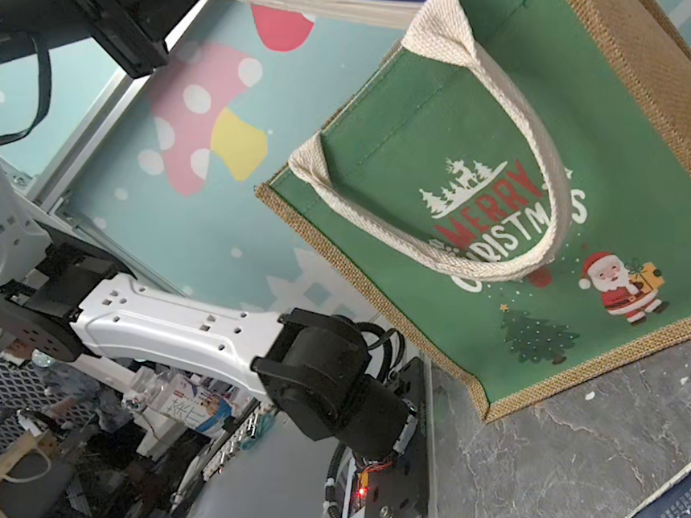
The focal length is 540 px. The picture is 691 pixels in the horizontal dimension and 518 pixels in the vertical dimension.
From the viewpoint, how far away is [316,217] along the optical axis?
39.4 cm

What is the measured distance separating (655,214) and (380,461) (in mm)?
329

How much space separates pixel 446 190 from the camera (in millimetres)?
330

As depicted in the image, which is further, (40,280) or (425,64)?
(40,280)

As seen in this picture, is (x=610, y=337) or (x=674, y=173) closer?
(x=674, y=173)

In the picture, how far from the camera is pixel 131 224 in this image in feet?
2.69

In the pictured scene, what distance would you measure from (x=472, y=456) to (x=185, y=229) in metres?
0.53

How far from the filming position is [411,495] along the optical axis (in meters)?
0.44

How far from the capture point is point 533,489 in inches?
13.33

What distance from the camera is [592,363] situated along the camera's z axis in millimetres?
357

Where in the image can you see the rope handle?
(521, 116)

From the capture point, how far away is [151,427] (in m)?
1.41

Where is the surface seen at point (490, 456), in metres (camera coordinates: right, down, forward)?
(0.113, 0.144, 0.400)

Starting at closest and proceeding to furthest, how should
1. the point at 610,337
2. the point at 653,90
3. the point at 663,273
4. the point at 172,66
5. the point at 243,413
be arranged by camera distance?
the point at 653,90 → the point at 663,273 → the point at 610,337 → the point at 172,66 → the point at 243,413

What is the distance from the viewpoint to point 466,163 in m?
0.31

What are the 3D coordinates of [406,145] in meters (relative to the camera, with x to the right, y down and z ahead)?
(0.038, -0.061, 0.323)

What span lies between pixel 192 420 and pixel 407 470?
64.8 centimetres

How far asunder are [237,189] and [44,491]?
2.77 meters
